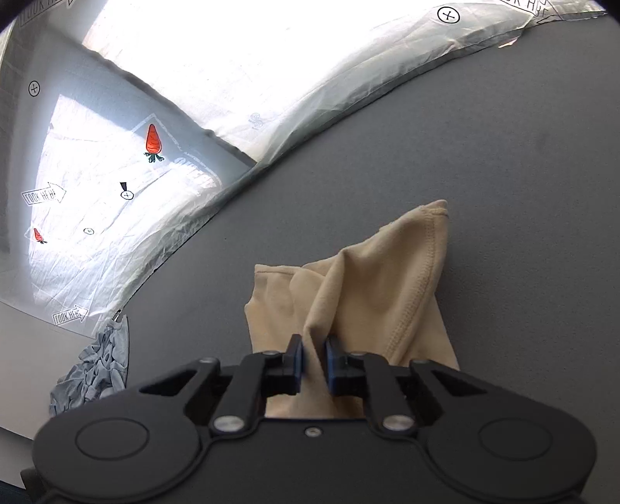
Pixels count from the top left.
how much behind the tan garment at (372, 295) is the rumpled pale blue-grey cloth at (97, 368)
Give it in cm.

It's 37.4 centimeters deeper.

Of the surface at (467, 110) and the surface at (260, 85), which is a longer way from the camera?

I'd go with the surface at (260, 85).

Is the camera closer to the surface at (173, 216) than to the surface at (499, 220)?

nope

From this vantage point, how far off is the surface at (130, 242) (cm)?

Roughly 56.7 centimeters from the viewpoint.

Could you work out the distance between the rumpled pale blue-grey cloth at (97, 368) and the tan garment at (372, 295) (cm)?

It comes to 71.1 centimeters.

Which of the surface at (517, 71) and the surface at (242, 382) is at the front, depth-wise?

The surface at (242, 382) is nearer.

